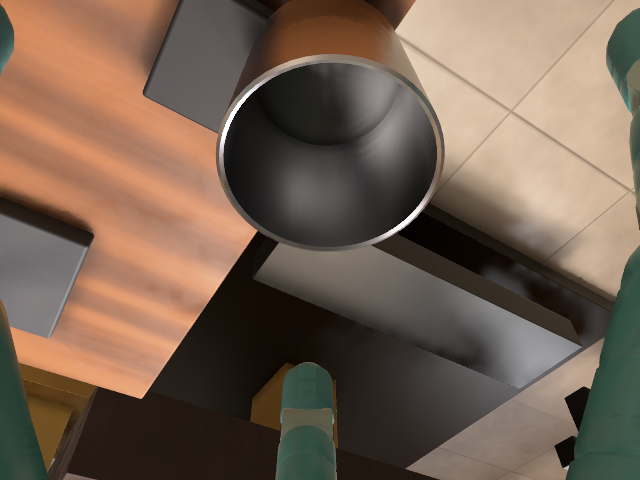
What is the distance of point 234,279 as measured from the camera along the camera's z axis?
4.394 feet

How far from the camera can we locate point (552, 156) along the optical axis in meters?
1.173

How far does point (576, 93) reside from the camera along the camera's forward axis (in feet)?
3.525

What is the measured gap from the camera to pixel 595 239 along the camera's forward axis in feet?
4.380

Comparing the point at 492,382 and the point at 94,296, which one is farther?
the point at 492,382

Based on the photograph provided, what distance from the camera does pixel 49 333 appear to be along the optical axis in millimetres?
315

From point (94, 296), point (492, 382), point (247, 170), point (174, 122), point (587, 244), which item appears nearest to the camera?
point (247, 170)

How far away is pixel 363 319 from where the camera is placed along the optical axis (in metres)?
1.112

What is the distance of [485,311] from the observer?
1.097 metres

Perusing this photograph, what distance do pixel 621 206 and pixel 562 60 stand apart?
448 millimetres

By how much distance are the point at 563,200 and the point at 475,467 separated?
1.377 metres

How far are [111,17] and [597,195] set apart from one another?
1.286 meters

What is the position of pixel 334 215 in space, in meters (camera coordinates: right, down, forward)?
(0.005, -0.009, 0.186)

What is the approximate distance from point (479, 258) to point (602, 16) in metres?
0.587

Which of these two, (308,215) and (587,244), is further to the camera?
(587,244)

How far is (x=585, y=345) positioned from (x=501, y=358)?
487 mm

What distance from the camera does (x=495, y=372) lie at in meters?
1.239

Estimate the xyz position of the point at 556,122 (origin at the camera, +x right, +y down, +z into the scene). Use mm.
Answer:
(517, -257, 1117)

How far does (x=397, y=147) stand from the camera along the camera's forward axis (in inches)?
7.53

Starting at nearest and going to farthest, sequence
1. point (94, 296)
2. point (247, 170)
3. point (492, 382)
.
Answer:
point (247, 170) < point (94, 296) < point (492, 382)

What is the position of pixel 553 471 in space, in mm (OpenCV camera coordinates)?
(990, 982, 2170)

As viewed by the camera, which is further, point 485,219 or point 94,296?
point 485,219

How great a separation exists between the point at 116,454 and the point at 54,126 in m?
0.672
